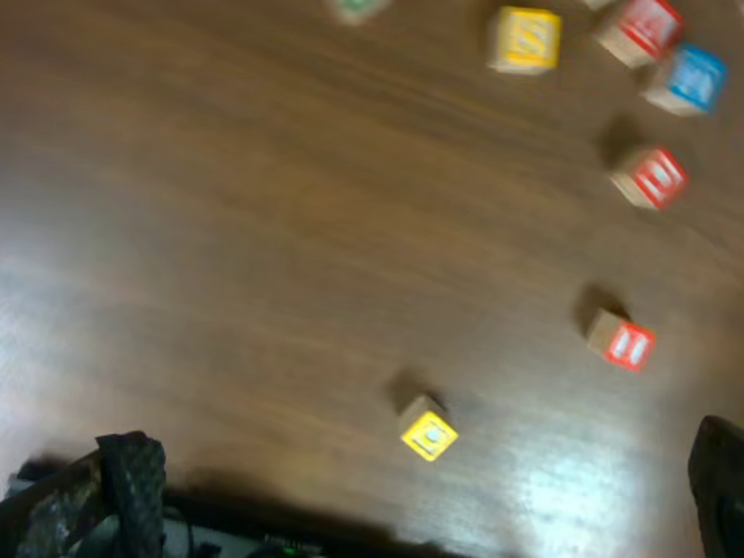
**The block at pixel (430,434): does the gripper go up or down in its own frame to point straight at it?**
You'd move down.

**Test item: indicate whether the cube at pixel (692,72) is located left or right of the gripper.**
My answer: right.

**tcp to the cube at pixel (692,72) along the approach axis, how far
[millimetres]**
Estimated 280 mm.

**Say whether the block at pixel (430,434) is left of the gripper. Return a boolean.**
false

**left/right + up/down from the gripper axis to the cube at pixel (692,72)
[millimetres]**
Move 182 mm to the right and 51 mm up.

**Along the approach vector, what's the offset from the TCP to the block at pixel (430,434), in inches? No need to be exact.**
Close to 8 in.

